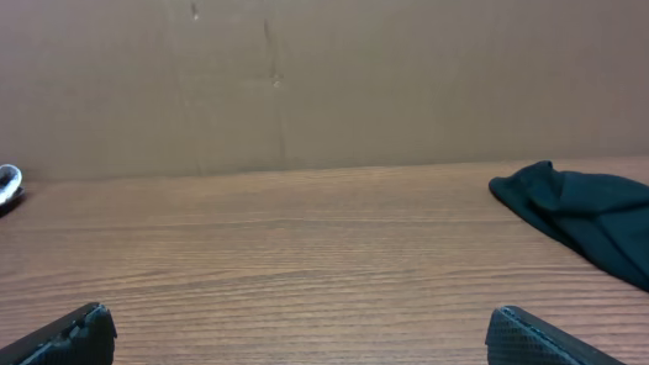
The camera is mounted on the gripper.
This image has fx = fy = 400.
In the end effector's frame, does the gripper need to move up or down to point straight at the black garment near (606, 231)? Shift down.
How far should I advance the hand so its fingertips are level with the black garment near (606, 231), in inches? 9.8 inches forward.
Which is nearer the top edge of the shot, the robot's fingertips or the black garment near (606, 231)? The black garment near (606, 231) is closer to the top edge than the robot's fingertips.
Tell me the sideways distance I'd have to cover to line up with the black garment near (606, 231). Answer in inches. Looks like 11.3 inches right.
